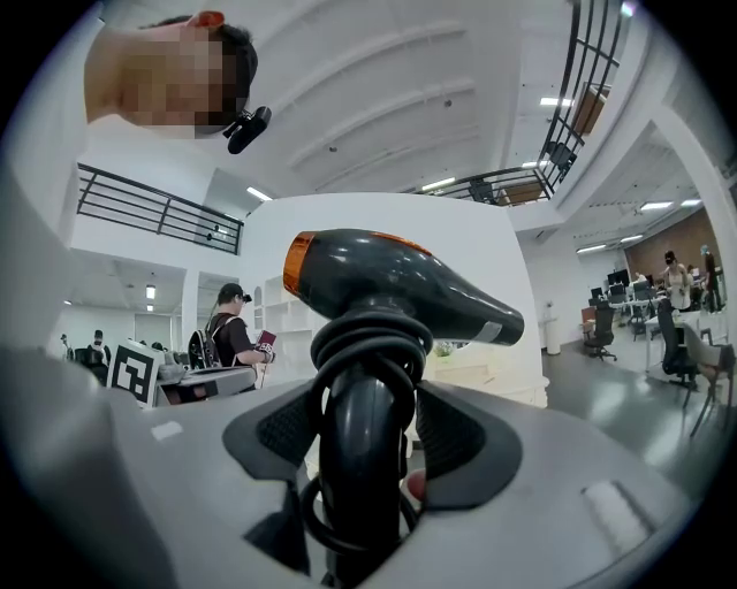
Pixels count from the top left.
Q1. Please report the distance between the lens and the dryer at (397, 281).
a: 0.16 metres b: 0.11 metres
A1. b: 0.11 metres

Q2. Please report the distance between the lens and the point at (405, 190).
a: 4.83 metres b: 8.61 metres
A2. a: 4.83 metres

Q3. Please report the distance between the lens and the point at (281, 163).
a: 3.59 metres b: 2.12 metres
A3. a: 3.59 metres

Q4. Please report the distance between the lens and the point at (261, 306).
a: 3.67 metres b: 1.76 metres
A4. b: 1.76 metres

